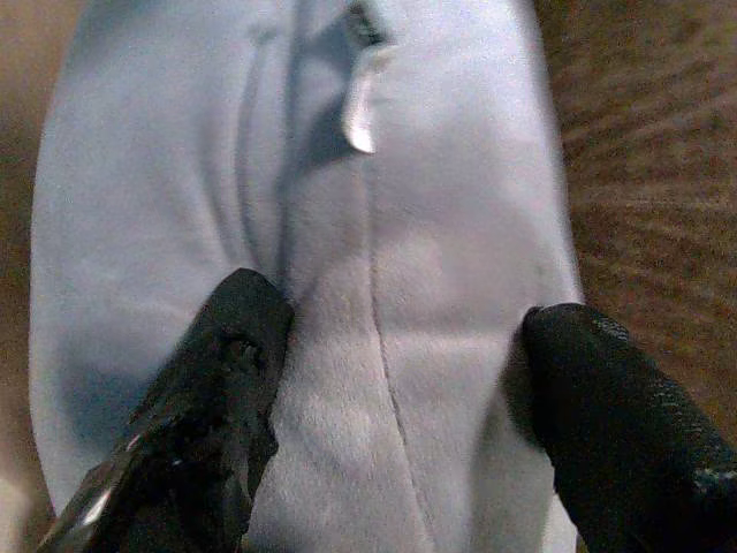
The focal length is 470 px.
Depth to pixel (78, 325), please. 10.2cm
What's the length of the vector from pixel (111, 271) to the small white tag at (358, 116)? 6.5cm
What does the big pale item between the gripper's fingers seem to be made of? Soft, fuzzy fabric
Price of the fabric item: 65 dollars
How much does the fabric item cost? The fabric item costs 65 dollars.
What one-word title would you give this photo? Softness
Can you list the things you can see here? A pale grey fabric item with a seam and a small white tag, two black gripper fingers, and a brown surface.
